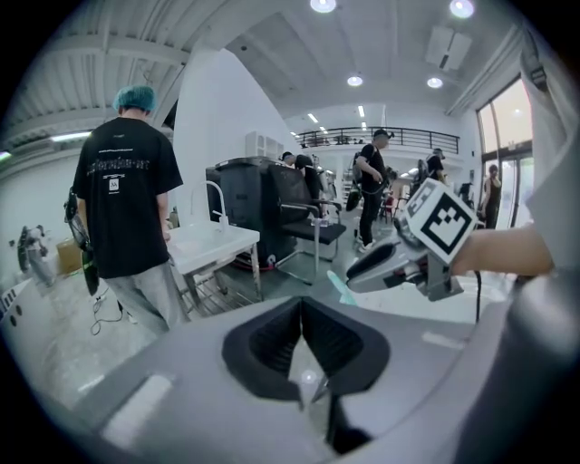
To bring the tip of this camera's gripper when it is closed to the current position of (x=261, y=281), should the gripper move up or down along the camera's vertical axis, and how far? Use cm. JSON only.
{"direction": "down", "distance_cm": 37.7}

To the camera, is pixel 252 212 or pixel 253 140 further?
pixel 253 140

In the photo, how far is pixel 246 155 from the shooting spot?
240.4cm

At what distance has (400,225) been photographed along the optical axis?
166 mm

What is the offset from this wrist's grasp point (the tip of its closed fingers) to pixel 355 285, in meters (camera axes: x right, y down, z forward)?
(0.082, 0.030, 0.077)

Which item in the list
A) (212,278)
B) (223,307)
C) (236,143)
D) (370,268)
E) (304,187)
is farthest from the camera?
(236,143)

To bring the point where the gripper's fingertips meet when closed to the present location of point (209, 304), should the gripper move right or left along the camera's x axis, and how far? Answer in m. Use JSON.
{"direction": "left", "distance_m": 0.679}

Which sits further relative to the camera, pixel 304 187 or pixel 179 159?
pixel 304 187

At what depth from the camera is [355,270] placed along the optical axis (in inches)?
8.53

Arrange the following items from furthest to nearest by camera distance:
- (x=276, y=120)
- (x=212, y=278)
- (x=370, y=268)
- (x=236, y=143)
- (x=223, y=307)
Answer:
1. (x=276, y=120)
2. (x=236, y=143)
3. (x=212, y=278)
4. (x=223, y=307)
5. (x=370, y=268)

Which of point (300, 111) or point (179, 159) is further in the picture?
point (300, 111)

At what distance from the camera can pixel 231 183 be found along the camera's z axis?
3.734ft

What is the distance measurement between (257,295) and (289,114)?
25.176 feet

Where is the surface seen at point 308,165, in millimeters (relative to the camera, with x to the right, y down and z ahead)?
(231, -1127, 2239)

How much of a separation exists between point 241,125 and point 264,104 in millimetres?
976

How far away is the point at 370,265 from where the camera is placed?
0.206 metres

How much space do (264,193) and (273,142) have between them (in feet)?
7.301

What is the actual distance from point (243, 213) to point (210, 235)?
397mm

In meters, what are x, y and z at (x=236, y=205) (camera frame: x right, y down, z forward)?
(-0.530, -0.223, 1.159)

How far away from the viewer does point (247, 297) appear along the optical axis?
1.002m

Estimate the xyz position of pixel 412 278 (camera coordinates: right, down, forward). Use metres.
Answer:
(0.153, 0.063, 0.140)

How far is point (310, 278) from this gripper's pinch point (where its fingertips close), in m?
1.109

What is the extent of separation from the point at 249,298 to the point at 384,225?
10.832 feet

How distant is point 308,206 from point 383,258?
2.451ft

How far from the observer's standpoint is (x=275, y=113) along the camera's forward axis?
2.789 metres

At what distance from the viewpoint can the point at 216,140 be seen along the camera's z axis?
177.9cm

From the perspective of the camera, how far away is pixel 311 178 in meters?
2.303
